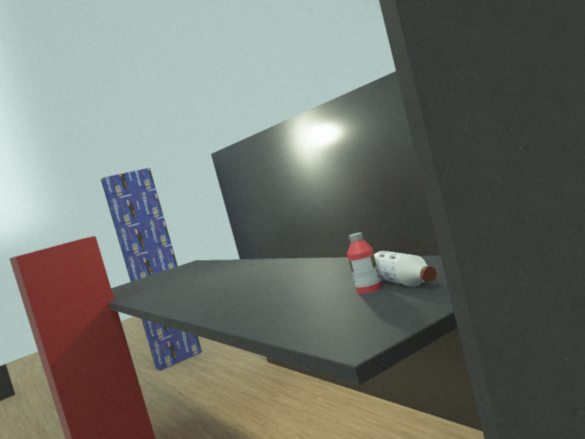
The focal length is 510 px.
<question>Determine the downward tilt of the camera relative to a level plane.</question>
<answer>5 degrees</answer>
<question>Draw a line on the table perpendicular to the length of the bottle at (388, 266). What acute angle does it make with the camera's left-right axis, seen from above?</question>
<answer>16 degrees</answer>
